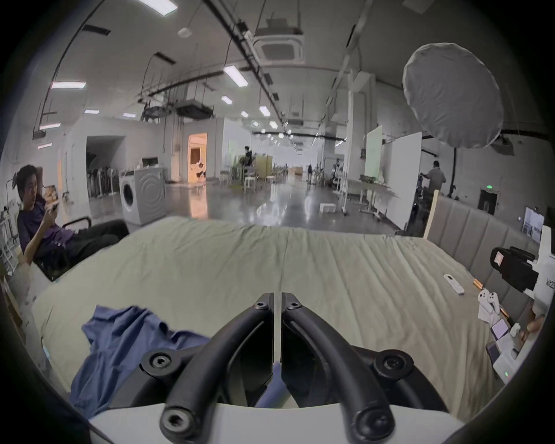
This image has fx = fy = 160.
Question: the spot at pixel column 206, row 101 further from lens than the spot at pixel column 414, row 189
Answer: yes

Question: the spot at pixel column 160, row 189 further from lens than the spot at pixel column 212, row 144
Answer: no

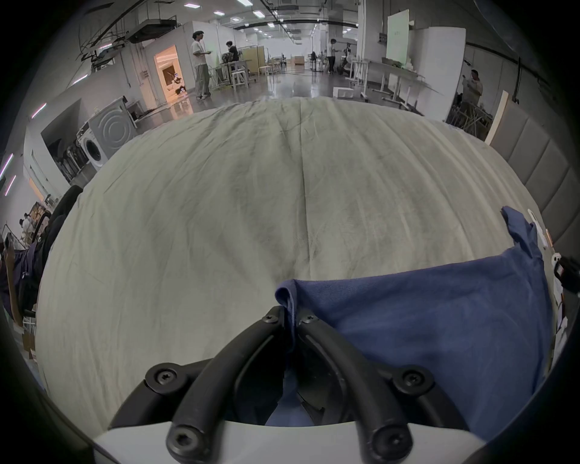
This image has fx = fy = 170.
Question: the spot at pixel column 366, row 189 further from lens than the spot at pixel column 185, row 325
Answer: yes

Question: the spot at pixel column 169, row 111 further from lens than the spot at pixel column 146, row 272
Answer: yes

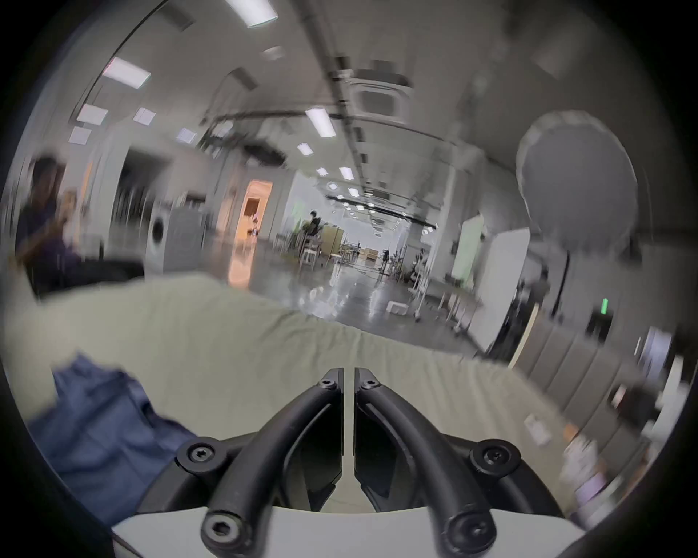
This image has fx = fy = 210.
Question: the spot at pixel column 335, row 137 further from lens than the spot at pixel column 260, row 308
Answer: yes

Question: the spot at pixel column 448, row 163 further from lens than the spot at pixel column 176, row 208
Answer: yes

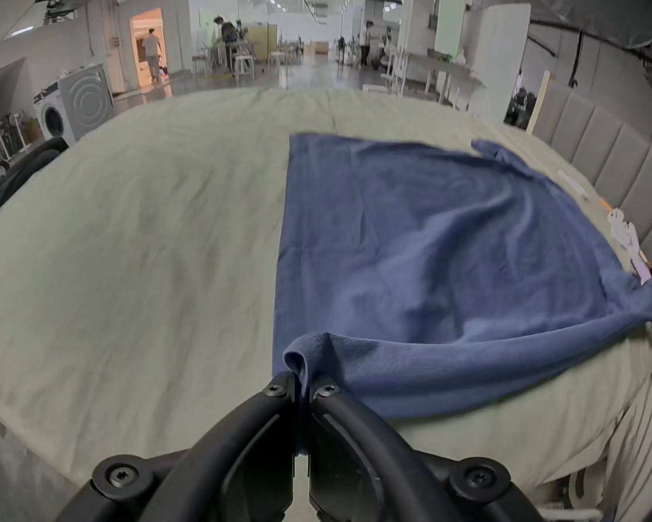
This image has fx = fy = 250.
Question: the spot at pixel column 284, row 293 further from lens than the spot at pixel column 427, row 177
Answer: no

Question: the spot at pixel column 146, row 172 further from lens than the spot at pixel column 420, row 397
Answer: yes

